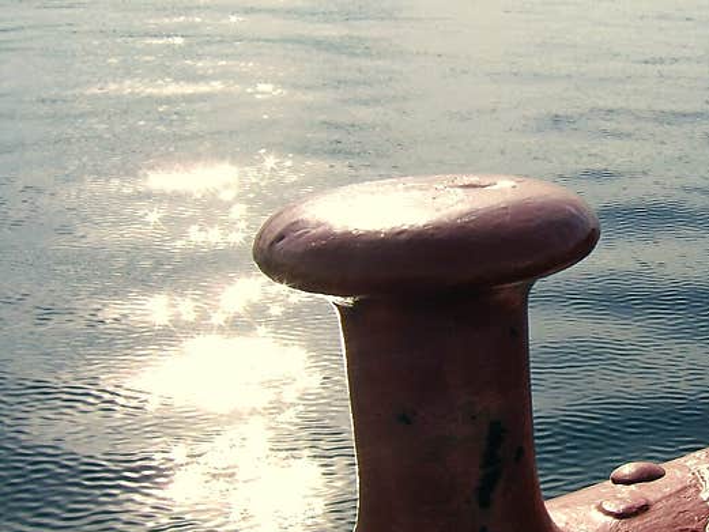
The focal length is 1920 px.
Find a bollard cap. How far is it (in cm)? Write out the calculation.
Position in the image: (425, 237)
Endpoints: (253, 248), (596, 223)
Apparent size = √((596 - 253)² + (248 - 223)²) = 344 px
True size ≈ 20.0 cm
Depth = focal length · true size / apparent size = 1920 · 20.0 / 344 = 111.6 cm
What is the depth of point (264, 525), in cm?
180.4
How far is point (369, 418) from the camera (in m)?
1.165
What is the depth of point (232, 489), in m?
1.873
